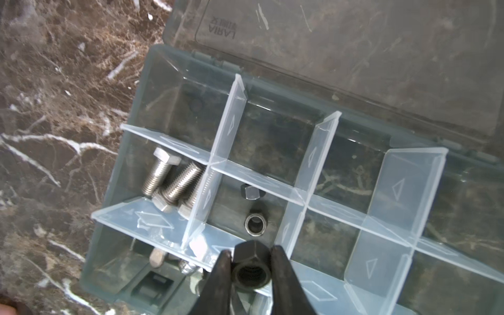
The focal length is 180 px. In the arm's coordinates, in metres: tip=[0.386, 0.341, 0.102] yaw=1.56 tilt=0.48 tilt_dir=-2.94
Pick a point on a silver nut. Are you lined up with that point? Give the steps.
Silver nut: pixel (251, 193)
Where the gripper would land: (250, 257)
Error right in the image: about -0.007 m
Error up in the image: about 0.018 m
Image right, in the arm's axes = (cos(yaw), sin(yaw)) = (cos(1.56), sin(1.56)) = (0.011, 1.000)
Image up, in the arm's axes = (-sin(yaw), cos(yaw)) = (-1.000, 0.011)
Move = error right * image right + error up * image up = -0.007 * (0.011, 1.000) + 0.018 * (-1.000, 0.011) = (-0.018, -0.007) m
Target = tip + move = (0.386, 0.341) + (-0.018, -0.007) = (0.368, 0.334) m
Distance to move = sqrt((-0.018)^2 + (-0.007)^2) = 0.019 m
Lined up (within 0.02 m)? 0.019 < 0.02, so yes
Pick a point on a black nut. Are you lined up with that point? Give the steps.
Black nut: pixel (251, 273)
Where the gripper would land: (250, 257)
Error right in the image: about 0.001 m
Error up in the image: about -0.007 m
Image right, in the arm's axes = (cos(yaw), sin(yaw)) = (cos(1.56), sin(1.56)) = (0.011, 1.000)
Image up, in the arm's axes = (-sin(yaw), cos(yaw)) = (-1.000, 0.011)
Move = error right * image right + error up * image up = 0.001 * (0.011, 1.000) + (-0.007) * (-1.000, 0.011) = (0.007, 0.001) m
Target = tip + move = (0.386, 0.341) + (0.007, 0.001) = (0.393, 0.342) m
Distance to move = sqrt(0.007^2 + 0.001^2) = 0.007 m
Lined up (within 0.02 m)? 0.007 < 0.02, so yes
